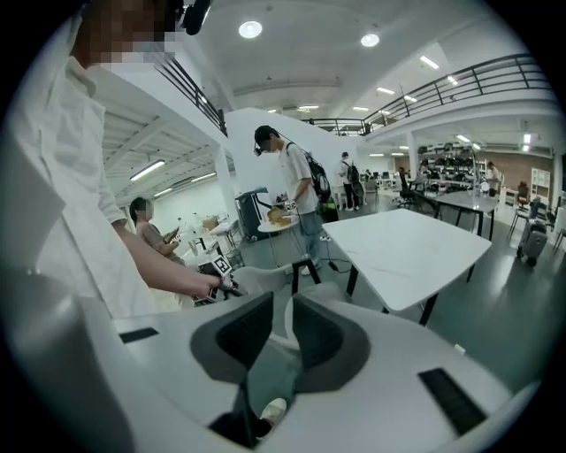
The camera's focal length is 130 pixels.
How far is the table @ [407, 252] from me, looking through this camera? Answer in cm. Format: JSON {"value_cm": 41.3}
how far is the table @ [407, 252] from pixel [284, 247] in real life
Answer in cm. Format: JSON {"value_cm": 203.4}
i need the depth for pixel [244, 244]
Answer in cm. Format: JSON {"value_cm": 288.0}
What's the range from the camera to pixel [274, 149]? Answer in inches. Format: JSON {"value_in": 45.2}
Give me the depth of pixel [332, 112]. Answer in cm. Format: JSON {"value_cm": 582.0}
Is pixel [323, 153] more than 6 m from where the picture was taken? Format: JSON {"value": false}
